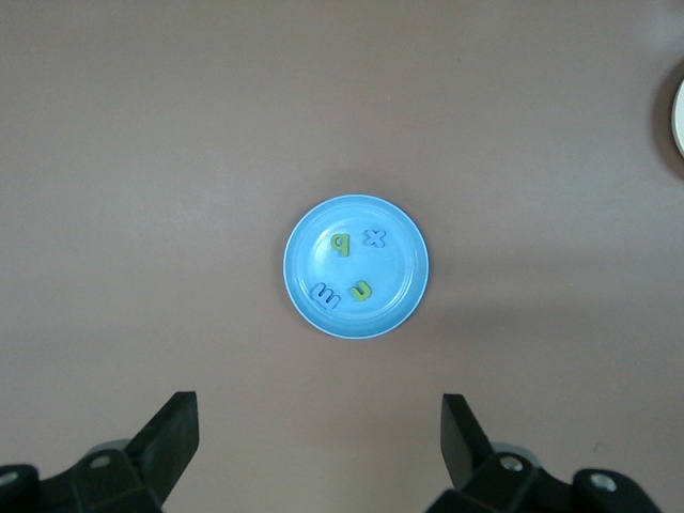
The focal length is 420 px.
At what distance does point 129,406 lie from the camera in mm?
610

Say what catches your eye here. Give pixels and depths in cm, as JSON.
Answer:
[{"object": "blue plate", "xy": [357, 266], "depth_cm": 59.0}]

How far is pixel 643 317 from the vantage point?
60.5 cm

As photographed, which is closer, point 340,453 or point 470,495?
point 470,495

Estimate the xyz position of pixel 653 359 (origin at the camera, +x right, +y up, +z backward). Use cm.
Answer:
(45.7, -14.6, -60.9)

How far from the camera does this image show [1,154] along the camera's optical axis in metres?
0.582

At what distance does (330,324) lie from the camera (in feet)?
1.927

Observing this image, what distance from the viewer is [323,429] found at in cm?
61.3

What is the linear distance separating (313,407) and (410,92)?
0.475 metres

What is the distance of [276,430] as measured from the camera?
613mm

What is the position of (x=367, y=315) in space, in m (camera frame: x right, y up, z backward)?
(0.031, -0.078, -0.593)

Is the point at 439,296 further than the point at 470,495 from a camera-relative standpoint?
Yes

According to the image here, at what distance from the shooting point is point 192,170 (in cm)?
58.5

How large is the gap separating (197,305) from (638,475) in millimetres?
707

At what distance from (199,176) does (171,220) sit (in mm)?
74

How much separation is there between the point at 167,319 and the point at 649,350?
71.1 centimetres

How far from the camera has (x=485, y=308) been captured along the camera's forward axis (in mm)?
602
